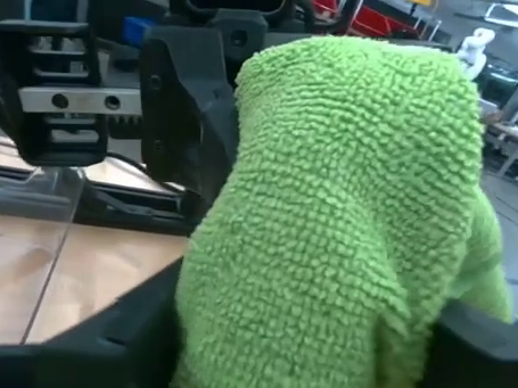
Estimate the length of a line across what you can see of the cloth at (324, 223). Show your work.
Actual size ≈ 6.0 cm
Edges: (203, 223), (496, 223)
Apparent size = 496 − 203 = 293 px
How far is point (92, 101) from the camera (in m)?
0.16
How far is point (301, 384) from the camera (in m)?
0.06
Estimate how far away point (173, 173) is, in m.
0.15
